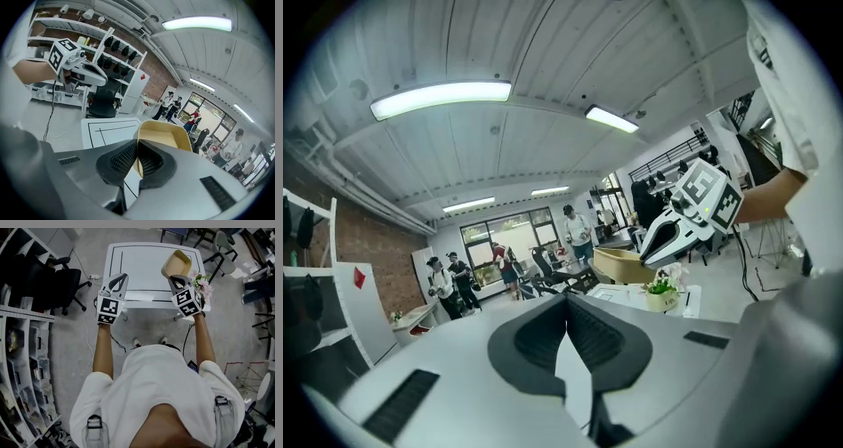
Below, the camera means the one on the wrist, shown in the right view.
What is the depth value of the container near x=619, y=264? Report lengths in m. Tell me briefly. Close to 0.25 meters.
How far into the scene is the spot at x=609, y=141, counting from the camera? Report lengths in m. Tell me briefly. Somewhere near 2.70 meters.
What's the camera's distance to the spot at x=585, y=159? Report lengths in m. Tell me briefly. 3.33 meters from the camera.
Which lies at the greater depth: the spot at x=629, y=146 or the spot at x=554, y=119? Tell me briefly. The spot at x=629, y=146, by depth.
